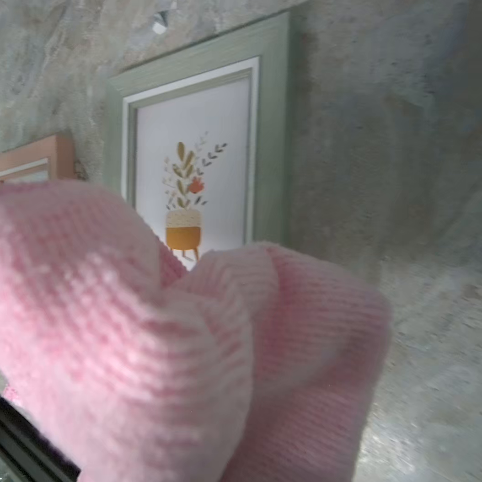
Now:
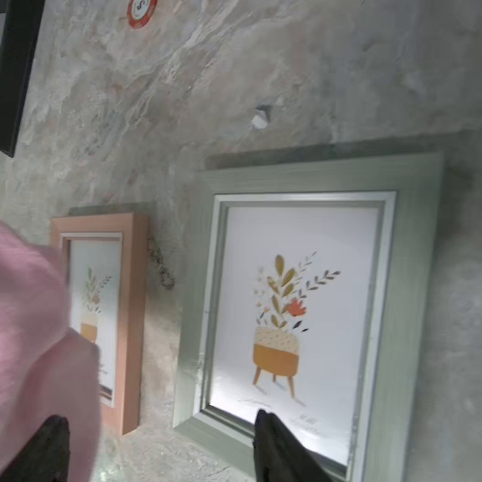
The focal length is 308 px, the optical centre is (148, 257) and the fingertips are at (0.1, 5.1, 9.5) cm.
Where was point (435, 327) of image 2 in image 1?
[298, 173]
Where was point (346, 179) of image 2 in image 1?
[222, 54]
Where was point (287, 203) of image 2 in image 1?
[181, 91]
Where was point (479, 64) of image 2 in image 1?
out of view
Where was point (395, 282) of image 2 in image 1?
[263, 136]
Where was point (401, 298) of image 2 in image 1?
[271, 152]
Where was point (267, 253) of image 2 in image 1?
[170, 143]
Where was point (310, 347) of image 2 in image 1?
[208, 216]
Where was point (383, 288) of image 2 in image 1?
[255, 143]
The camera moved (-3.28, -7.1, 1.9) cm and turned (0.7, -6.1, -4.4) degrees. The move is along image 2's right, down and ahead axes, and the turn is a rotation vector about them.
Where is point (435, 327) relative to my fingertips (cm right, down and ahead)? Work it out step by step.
Match in image 1: (298, 173)
Lens distortion: small, but non-square pixels can throw off triangulation
Depth by eye ≈ 15.7 cm
Right of the camera ≈ 14.6 cm
Down from the camera ≈ 3.4 cm
Offset = (right, down, depth) − fingertips = (14.6, 3.4, 15.7) − (0.1, 5.1, 9.5) = (14.5, -1.7, 6.2) cm
Between the fingers? no
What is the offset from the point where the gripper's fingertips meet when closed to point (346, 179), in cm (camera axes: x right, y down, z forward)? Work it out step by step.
Match in image 1: (222, 54)
Lens distortion: small, but non-square pixels can throw off triangulation
Depth by eye ≈ 18.1 cm
Right of the camera ≈ 11.7 cm
Down from the camera ≈ -4.3 cm
Offset = (right, down, depth) − fingertips = (11.7, -4.3, 18.1) − (0.1, 5.1, 9.5) = (11.6, -9.4, 8.6) cm
Between the fingers? no
